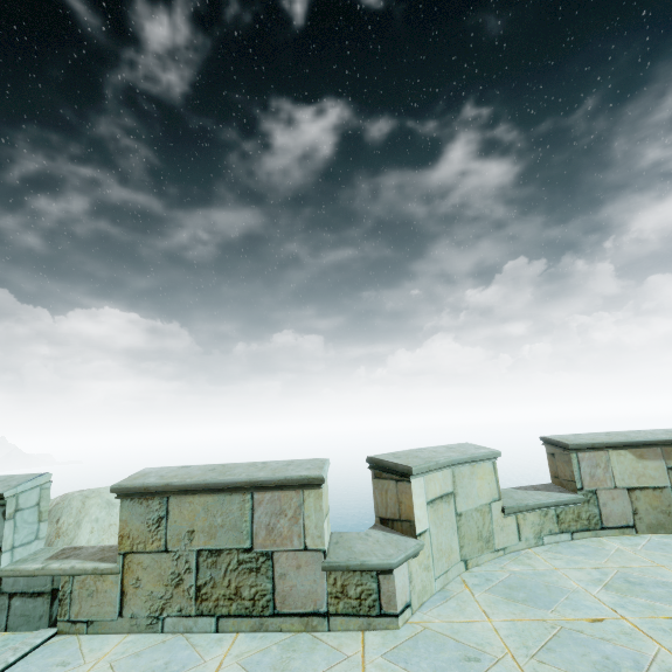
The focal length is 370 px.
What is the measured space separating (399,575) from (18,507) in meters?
4.37

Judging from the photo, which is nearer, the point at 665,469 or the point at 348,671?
the point at 348,671

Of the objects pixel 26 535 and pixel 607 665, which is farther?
pixel 26 535

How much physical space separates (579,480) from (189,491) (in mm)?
5900

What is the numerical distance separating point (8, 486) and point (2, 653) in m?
1.68

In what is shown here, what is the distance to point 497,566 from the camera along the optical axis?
491 centimetres

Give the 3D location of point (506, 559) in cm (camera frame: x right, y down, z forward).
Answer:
(235, 313, 514)

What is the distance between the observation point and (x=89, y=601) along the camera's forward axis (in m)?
3.73

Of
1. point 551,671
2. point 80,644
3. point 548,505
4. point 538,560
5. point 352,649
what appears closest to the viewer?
point 551,671

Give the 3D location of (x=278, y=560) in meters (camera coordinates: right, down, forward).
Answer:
(-0.59, 2.31, 3.69)

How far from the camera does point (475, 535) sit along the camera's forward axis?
5045 millimetres

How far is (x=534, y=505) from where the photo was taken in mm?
5654

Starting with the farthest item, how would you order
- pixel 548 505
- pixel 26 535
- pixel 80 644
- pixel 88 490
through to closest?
1. pixel 88 490
2. pixel 548 505
3. pixel 26 535
4. pixel 80 644

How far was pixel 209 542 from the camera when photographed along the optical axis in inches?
149

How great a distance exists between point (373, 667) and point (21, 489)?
430cm

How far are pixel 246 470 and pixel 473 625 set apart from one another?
2.72 m

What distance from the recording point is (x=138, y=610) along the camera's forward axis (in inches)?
145

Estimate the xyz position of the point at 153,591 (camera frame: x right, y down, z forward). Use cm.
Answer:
(-190, 268, 370)

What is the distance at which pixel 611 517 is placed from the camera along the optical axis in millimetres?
5928

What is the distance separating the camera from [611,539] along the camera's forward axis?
18.8 feet

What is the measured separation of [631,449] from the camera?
20.3 ft

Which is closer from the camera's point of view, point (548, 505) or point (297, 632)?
point (297, 632)

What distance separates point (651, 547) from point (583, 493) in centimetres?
97
